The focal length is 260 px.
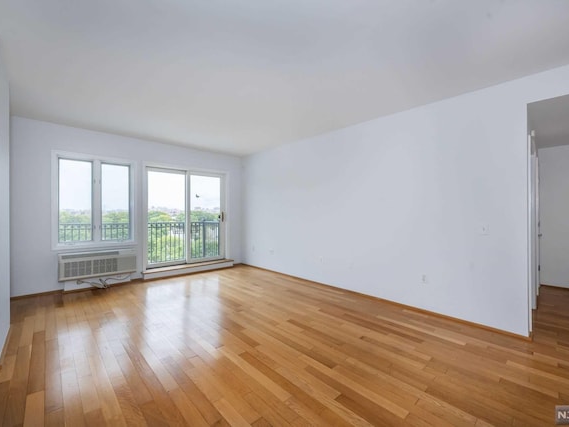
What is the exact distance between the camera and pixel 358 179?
3.94 metres

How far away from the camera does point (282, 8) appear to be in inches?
67.6

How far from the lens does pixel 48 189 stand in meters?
3.91

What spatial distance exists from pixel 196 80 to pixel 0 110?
67.6 inches

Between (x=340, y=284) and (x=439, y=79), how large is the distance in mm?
3040

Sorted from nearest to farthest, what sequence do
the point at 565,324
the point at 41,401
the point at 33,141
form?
the point at 41,401 → the point at 565,324 → the point at 33,141

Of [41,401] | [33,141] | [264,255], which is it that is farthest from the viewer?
[264,255]

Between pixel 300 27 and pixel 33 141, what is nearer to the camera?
pixel 300 27

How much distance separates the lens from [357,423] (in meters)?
1.51

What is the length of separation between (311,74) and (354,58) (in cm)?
44

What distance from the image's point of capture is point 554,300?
3.72 m

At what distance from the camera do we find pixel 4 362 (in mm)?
2088

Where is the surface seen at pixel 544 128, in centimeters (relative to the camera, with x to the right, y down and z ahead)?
(340, -111, 338)

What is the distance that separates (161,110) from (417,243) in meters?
3.83

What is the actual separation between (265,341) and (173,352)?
2.73ft

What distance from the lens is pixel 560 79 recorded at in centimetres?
242

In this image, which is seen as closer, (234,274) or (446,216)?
(446,216)

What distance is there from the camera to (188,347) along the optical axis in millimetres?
2354

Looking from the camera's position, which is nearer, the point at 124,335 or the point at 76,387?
the point at 76,387

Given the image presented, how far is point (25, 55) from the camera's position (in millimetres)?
2270

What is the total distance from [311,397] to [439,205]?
8.53ft

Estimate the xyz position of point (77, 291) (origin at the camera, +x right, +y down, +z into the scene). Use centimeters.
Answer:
(-333, 126, 408)

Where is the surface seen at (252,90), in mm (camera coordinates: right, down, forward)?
(-361, -1385, 2872)
